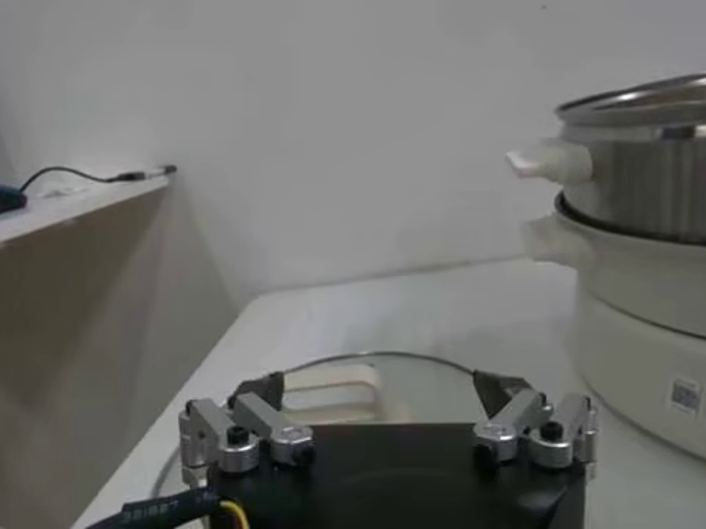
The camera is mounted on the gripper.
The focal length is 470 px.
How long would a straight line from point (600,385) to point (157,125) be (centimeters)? 66.0 cm
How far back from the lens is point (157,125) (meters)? 0.699 m
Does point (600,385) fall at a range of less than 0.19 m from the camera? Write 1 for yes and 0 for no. 0
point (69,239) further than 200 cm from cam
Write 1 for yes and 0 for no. 0
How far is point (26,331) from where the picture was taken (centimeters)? 84.0 cm
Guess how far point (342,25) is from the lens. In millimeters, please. 625 mm
